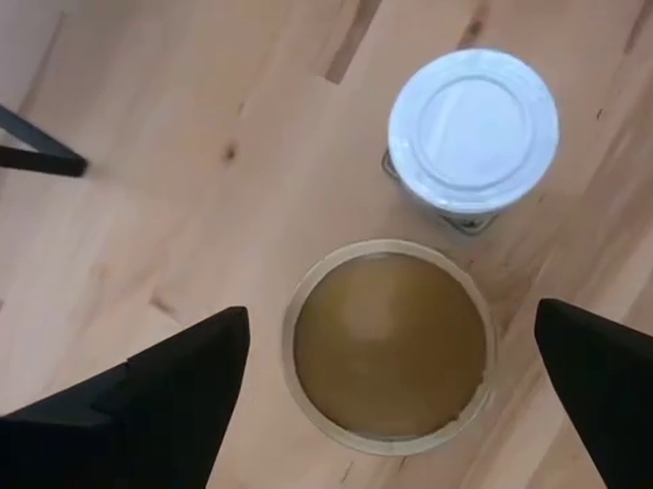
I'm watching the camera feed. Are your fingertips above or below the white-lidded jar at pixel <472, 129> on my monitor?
Below

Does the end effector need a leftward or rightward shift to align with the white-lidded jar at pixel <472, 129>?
Right

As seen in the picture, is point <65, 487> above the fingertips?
No

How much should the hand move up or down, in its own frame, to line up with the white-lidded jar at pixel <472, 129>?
Up by 4.5cm

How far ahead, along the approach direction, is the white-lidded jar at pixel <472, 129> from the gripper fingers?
2.7cm

